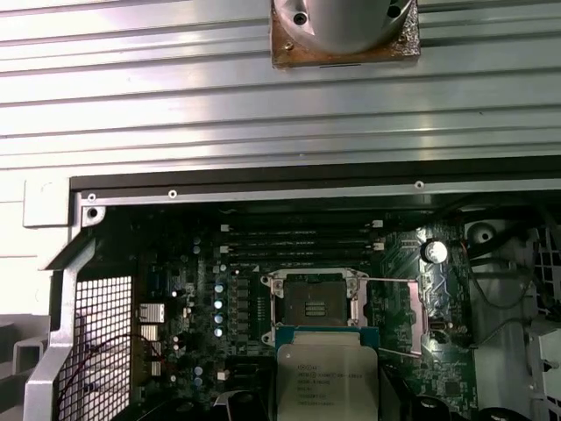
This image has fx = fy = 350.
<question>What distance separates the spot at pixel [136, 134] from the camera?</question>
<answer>I'd estimate 388 millimetres.</answer>
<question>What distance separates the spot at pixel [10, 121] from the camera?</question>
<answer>I'd estimate 400 millimetres.</answer>
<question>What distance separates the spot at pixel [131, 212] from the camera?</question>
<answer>I'd estimate 256 millimetres.</answer>
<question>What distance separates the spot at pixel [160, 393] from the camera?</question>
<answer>I'd estimate 330 millimetres.</answer>
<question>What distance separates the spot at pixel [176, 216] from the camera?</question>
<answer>I'd estimate 352 millimetres.</answer>
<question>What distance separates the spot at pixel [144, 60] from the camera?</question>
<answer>I'd estimate 395 millimetres.</answer>
